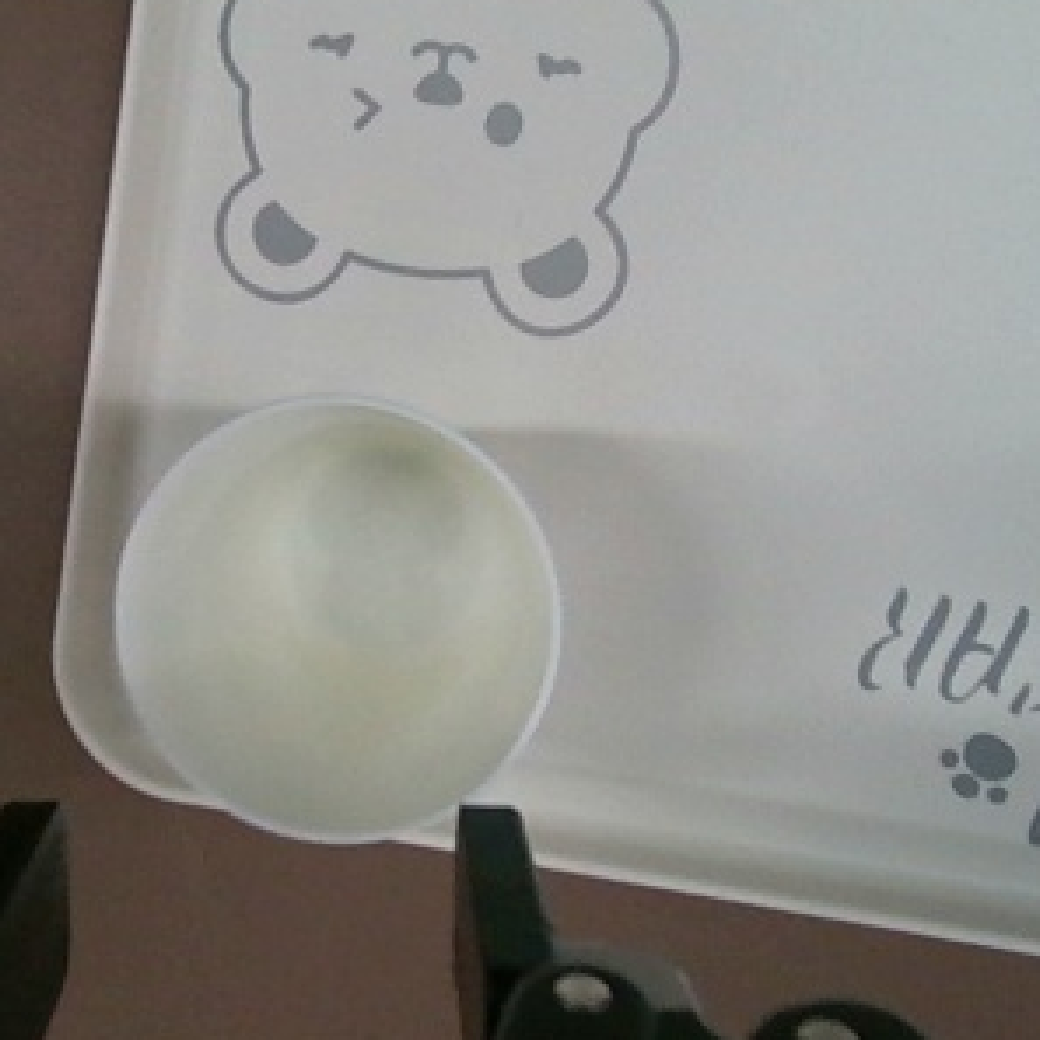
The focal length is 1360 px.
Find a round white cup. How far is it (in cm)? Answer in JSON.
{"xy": [341, 604], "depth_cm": 31.4}
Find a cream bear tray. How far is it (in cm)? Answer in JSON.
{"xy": [926, 274], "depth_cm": 29.5}
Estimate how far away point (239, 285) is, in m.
0.316
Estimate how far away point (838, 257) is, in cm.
29.7
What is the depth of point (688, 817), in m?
0.304
